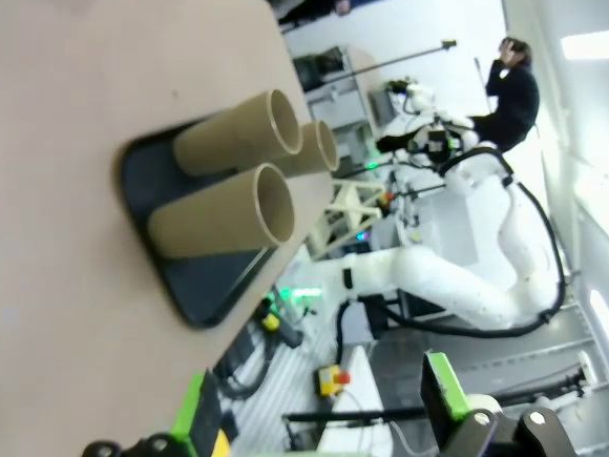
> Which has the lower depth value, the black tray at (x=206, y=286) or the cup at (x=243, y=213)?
the cup
